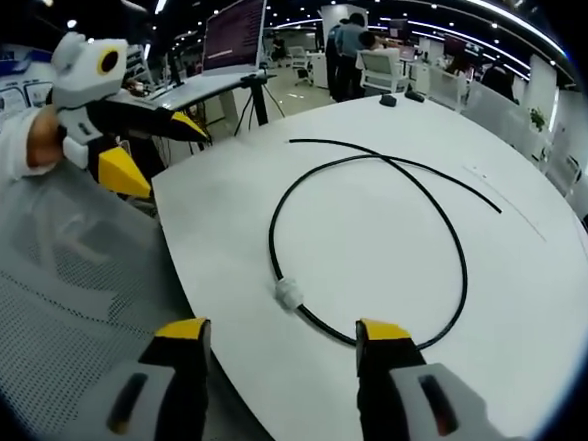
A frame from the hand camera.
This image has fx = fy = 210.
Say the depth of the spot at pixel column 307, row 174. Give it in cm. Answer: Roughly 35 cm from the viewpoint.
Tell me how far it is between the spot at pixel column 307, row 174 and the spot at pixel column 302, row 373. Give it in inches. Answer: Straight line: 11 in.
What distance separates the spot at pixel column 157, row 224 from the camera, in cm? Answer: About 31 cm from the camera.
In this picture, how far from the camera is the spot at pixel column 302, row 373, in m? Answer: I'd say 0.15 m.
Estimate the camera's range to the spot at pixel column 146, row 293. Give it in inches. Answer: About 7 in from the camera.
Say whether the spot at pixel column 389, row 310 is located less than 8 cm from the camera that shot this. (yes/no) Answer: no
